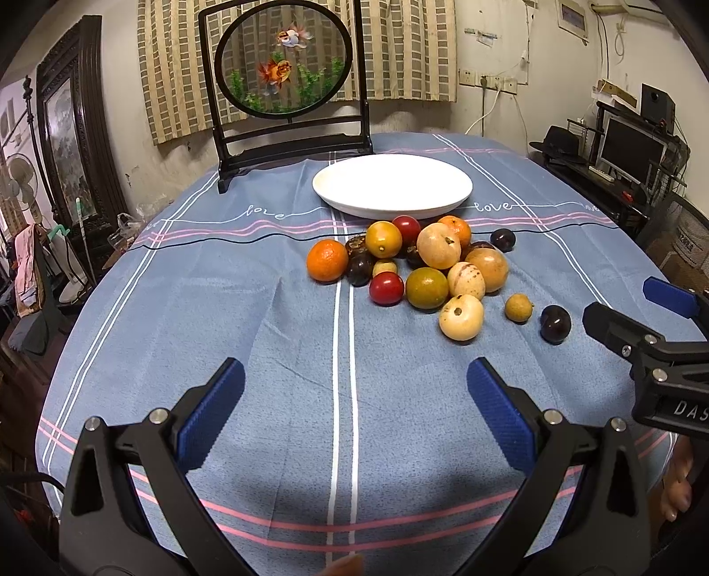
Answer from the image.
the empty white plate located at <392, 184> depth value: 18 inches.
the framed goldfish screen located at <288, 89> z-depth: 19 inches.
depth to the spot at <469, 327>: 8 inches.
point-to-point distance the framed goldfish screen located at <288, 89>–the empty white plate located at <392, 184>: 13 inches.
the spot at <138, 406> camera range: 7 inches.
